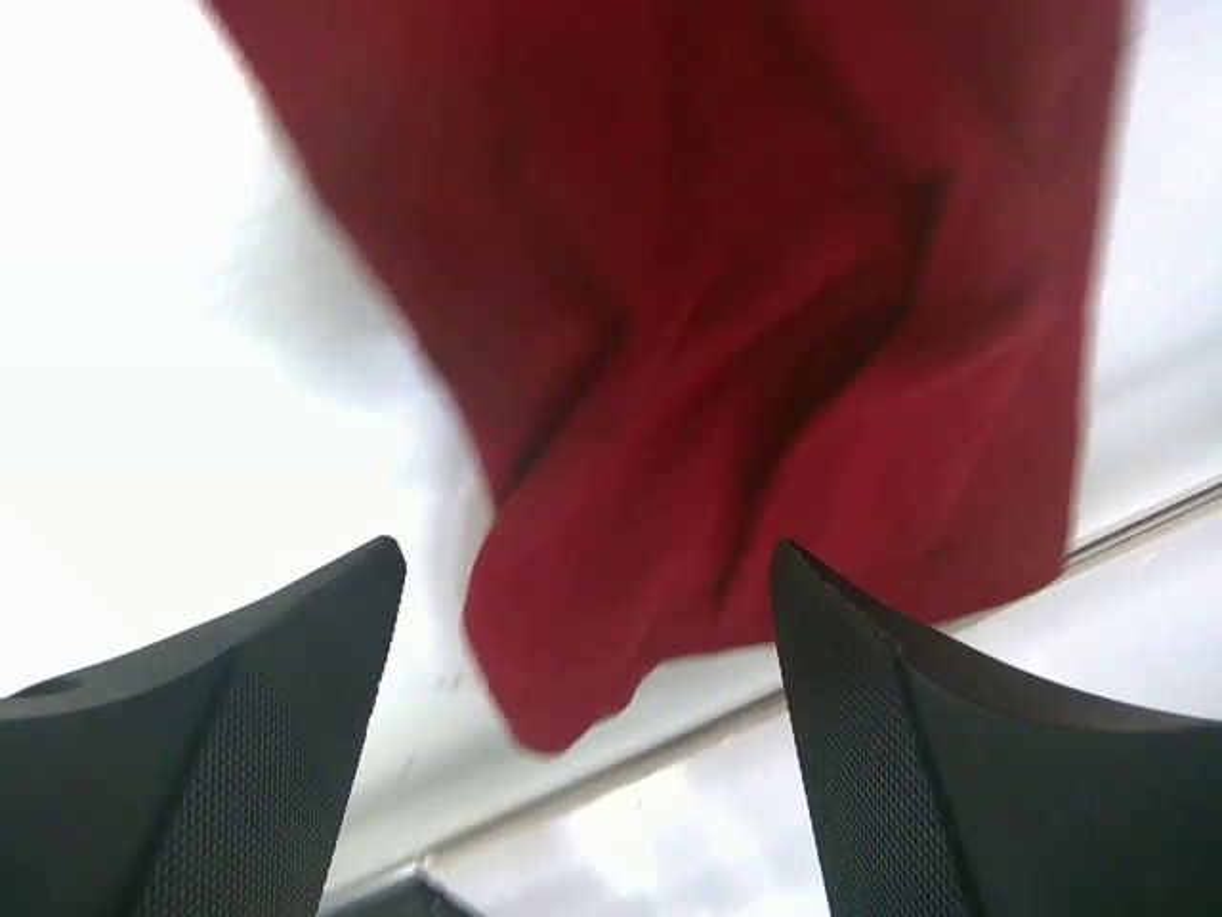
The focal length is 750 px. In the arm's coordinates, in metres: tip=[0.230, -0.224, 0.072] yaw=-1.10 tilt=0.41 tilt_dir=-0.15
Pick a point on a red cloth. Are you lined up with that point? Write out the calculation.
Red cloth: pixel (736, 266)
Where the gripper would land: (538, 422)
Gap right in the image ~ 0.049 m
Gap up in the image ~ 0.038 m
Image right, in the arm's axes = (cos(yaw), sin(yaw)) = (cos(-1.10), sin(-1.10)) = (0.454, -0.891)
Image up, in the arm's axes = (-sin(yaw), cos(yaw)) = (0.891, 0.454)
Move = gap right * image right + gap up * image up = 0.049 * (0.454, -0.891) + 0.038 * (0.891, 0.454) = (0.056, -0.026) m
Target = tip + move = (0.230, -0.224) + (0.056, -0.026) = (0.286, -0.250) m
Distance to move = sqrt(0.056**2 + (-0.026)**2) = 0.062 m
Lined up (within 0.02 m)? 0.062 >= 0.02, so no
